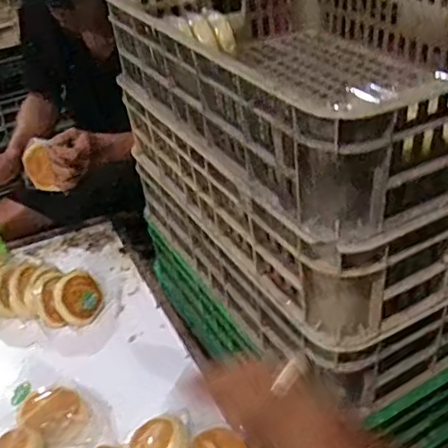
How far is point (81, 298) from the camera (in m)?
1.073
